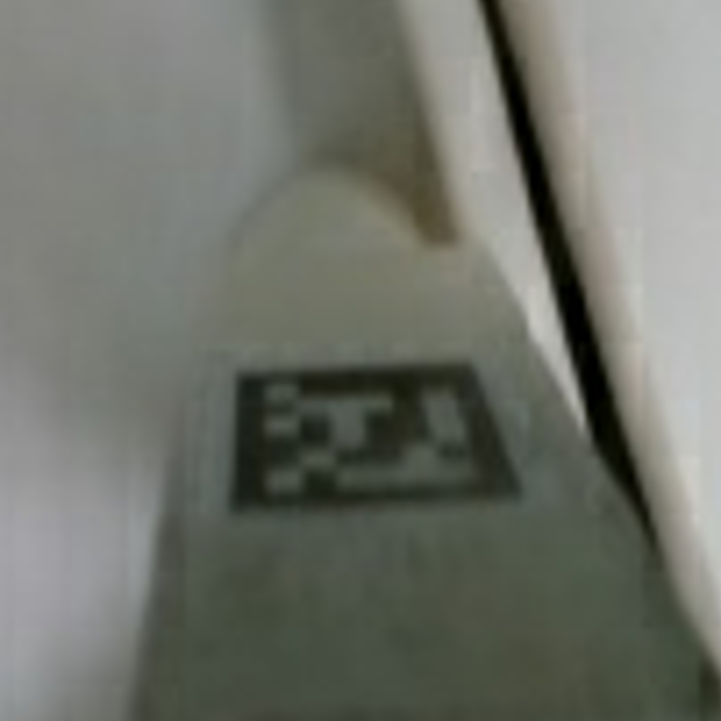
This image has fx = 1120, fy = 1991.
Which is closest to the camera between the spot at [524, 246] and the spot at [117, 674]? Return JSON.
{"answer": "spot at [524, 246]"}

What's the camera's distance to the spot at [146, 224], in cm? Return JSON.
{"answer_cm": 13.9}

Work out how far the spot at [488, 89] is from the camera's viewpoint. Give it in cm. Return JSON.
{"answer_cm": 12.0}

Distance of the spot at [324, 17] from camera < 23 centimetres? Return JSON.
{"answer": true}

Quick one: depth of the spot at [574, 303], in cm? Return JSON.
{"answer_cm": 12.2}

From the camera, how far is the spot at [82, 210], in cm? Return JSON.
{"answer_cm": 13.8}

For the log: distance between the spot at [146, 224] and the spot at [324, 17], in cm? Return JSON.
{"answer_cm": 2.6}

